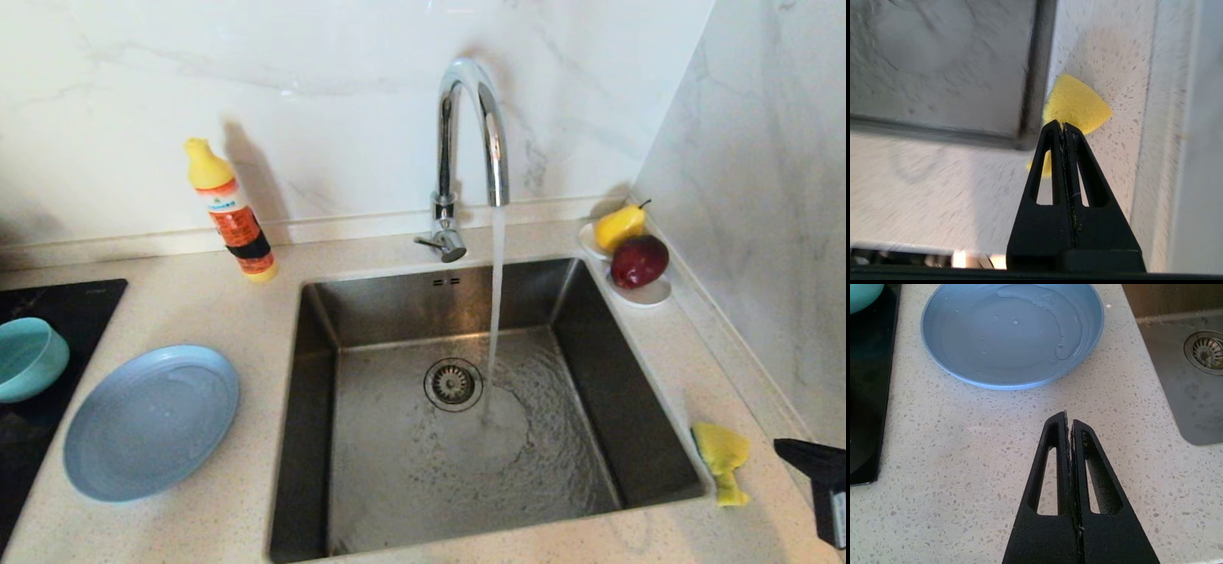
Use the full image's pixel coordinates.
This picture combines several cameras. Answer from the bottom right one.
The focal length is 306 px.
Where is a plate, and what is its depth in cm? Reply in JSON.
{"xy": [1013, 326], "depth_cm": 37.0}
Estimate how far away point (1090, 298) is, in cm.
36.4
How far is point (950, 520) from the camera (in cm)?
26.9
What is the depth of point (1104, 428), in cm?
30.5
